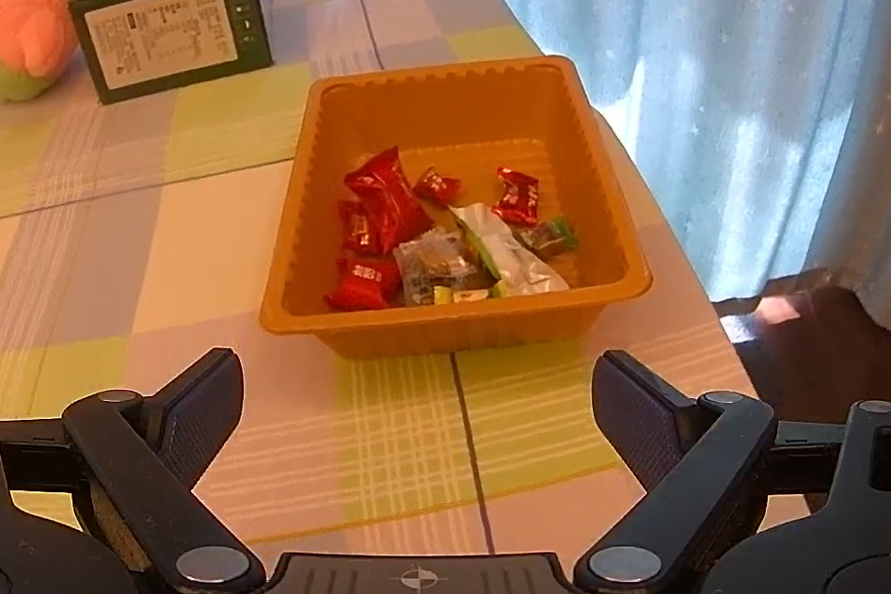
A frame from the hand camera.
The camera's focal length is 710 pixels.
Q: Of the two, the green box and the orange plastic tray, which is closest to the camera?
[A] the green box
[B] the orange plastic tray
A: [B]
Q: is the orange plastic tray thinner than 14 cm across
[A] Yes
[B] No
A: [B]
Q: Distance between the green box at 171,24 and the orange plastic tray at 464,121 please
[A] 34.0 cm
[B] 18.3 cm
A: [A]
